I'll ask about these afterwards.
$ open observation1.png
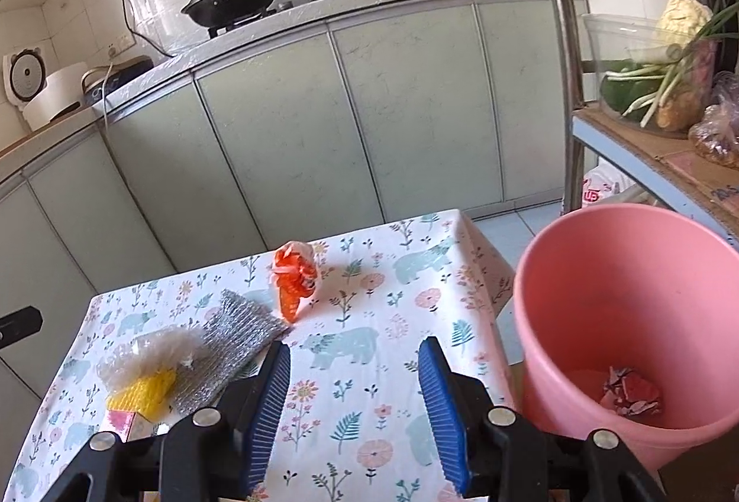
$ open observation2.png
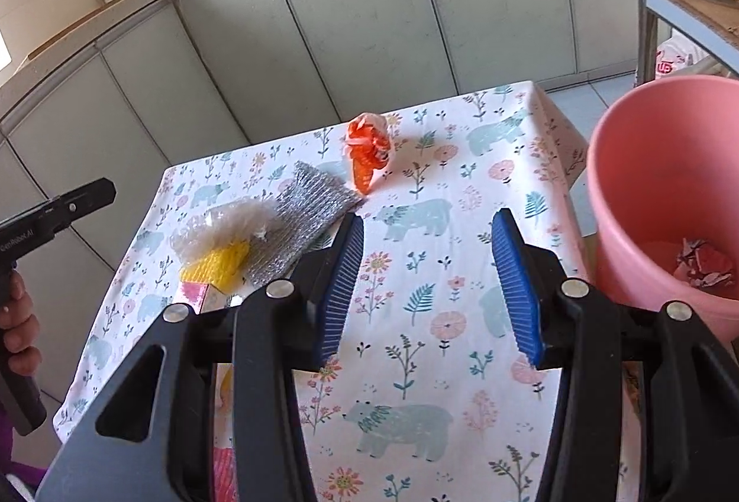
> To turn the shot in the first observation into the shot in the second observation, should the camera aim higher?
no
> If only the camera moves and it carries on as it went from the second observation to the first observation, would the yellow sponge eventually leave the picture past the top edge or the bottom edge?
the bottom edge
